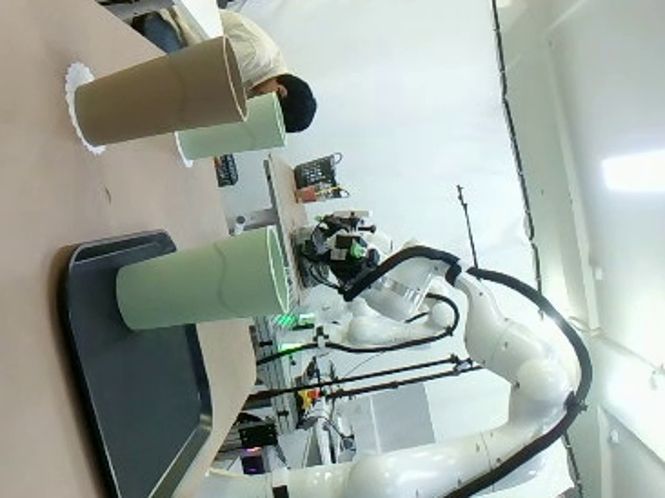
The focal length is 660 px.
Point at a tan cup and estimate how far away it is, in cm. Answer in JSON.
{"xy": [184, 89], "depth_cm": 57.7}
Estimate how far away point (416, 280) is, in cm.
130.2
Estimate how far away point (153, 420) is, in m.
0.66
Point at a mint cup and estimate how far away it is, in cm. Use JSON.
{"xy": [233, 278], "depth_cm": 60.0}
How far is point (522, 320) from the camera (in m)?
1.22
